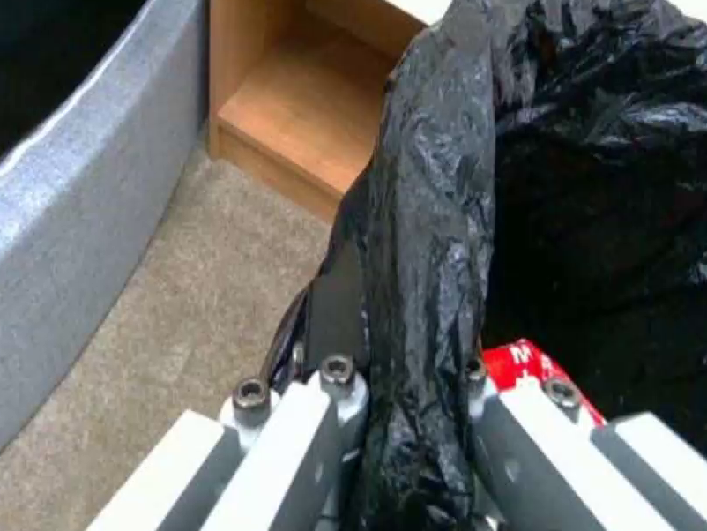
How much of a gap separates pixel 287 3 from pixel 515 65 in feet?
2.116

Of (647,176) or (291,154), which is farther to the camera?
(291,154)

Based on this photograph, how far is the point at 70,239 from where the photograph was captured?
1.273 ft

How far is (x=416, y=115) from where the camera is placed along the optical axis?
4.34 inches

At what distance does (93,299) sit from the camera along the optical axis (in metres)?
0.460

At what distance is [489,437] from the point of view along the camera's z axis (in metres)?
0.091

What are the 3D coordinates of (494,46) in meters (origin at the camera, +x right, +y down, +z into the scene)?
(0.042, -0.049, 0.130)

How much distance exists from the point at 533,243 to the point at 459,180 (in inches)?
4.85

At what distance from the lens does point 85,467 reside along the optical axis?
0.424m

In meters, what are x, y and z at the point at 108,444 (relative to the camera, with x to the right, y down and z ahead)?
(-0.258, 0.141, 0.440)

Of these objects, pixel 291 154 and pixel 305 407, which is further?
pixel 291 154

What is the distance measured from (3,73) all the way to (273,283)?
333 millimetres

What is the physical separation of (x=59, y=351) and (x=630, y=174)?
492 mm

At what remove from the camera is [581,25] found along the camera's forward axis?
147 millimetres

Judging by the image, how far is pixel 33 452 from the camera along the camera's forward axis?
41.4cm

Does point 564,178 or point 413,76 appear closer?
point 413,76

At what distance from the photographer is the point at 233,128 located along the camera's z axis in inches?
24.32
